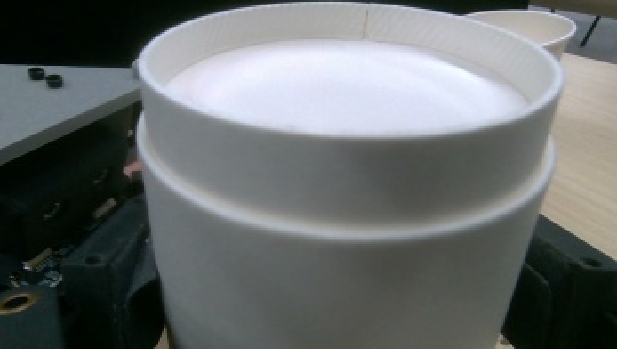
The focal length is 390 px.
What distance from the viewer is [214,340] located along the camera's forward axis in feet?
0.194

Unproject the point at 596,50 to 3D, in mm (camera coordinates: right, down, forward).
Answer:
(1499, -644, 2128)

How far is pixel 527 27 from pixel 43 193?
1.160 ft

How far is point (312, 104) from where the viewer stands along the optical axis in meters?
0.064

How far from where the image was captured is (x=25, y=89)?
0.365 feet

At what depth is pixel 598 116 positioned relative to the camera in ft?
1.266

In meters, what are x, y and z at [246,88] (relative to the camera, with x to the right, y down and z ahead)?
(-0.011, -0.015, 0.067)

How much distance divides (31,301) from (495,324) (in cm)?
7.6

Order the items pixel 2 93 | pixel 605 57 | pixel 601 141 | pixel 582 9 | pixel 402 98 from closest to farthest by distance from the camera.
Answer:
pixel 402 98 → pixel 2 93 → pixel 601 141 → pixel 582 9 → pixel 605 57

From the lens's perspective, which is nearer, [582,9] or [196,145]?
[196,145]

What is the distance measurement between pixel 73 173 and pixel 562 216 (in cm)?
30.7

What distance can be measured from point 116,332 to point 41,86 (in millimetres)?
88

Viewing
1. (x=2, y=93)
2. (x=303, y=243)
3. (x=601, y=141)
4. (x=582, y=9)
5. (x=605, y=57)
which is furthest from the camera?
(x=605, y=57)

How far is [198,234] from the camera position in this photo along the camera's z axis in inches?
1.99

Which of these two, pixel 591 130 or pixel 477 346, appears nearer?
pixel 477 346

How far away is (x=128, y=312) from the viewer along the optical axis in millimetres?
66

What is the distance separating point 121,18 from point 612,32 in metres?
2.680

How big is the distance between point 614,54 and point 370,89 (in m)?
2.584

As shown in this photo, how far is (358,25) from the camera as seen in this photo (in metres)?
0.084

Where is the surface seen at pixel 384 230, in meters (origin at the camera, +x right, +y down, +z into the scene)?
(0.009, 0.007, 0.046)

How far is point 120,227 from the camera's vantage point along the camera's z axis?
2.94 inches

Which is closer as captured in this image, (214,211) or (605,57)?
(214,211)

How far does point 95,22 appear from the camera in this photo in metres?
0.505
